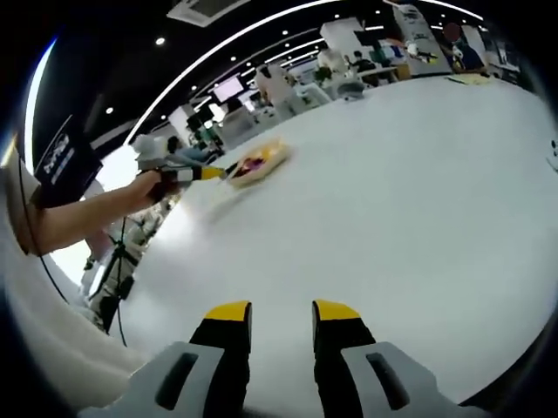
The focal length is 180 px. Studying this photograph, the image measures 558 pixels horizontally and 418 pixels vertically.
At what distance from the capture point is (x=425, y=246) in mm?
137

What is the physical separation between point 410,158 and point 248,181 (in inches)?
14.57

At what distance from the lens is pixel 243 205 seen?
39.6 cm

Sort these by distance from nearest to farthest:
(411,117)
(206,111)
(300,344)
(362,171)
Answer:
(300,344)
(362,171)
(411,117)
(206,111)

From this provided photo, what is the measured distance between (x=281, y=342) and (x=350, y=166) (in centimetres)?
28.5

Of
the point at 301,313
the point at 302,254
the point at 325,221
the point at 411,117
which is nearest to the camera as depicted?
the point at 301,313

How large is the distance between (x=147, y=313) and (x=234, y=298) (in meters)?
0.265

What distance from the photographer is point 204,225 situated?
43.5 cm

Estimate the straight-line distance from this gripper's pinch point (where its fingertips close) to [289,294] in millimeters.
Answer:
61

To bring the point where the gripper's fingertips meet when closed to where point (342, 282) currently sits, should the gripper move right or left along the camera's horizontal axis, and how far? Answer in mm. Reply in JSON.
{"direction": "right", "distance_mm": 47}

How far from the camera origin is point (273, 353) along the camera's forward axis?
0.137 m

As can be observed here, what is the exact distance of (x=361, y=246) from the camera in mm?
181

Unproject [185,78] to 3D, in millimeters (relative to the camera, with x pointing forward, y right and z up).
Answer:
(3340, -2534, 3597)

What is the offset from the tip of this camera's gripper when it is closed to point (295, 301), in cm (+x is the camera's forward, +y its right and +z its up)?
(4.5, 0.2, -3.2)

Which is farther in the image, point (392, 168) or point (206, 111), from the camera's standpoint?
point (206, 111)

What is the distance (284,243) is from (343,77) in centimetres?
313.1

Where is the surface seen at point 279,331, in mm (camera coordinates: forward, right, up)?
(154, -2, -112)

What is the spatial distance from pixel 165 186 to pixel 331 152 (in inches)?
14.26

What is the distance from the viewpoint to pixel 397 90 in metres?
0.571

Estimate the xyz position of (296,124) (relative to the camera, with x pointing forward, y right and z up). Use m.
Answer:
(0.786, 0.070, 0.428)

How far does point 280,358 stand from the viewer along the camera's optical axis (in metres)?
0.131

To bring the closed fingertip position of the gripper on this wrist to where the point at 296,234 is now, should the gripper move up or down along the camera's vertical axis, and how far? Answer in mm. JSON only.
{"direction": "up", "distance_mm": 30}

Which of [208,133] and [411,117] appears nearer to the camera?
[411,117]

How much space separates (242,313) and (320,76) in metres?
3.317

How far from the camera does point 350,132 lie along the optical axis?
0.414 m

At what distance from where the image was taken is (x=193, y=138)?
137.01 inches

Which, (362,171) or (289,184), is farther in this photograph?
(289,184)
